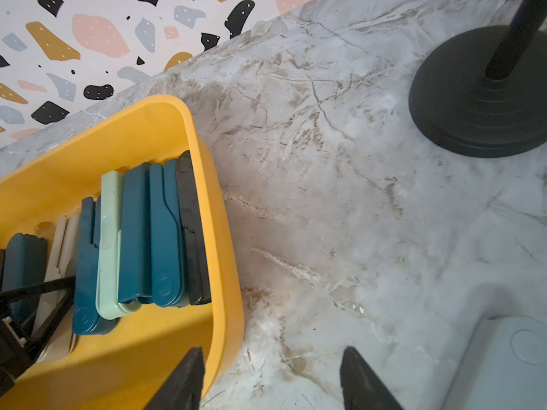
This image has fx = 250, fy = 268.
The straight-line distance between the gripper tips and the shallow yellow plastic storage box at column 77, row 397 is twenty-seven centimetres.
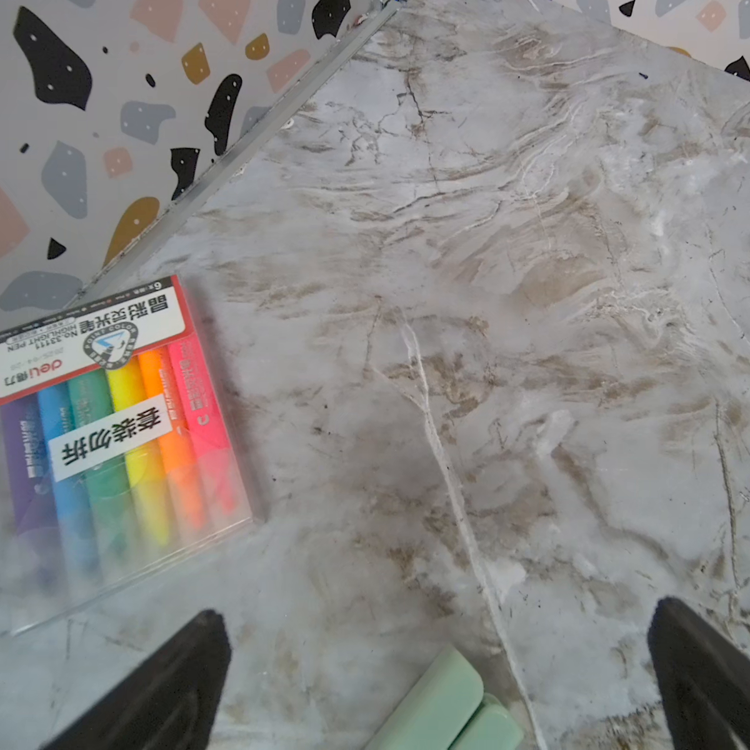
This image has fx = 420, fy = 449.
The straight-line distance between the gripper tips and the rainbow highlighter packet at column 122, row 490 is sixteen centimetres.
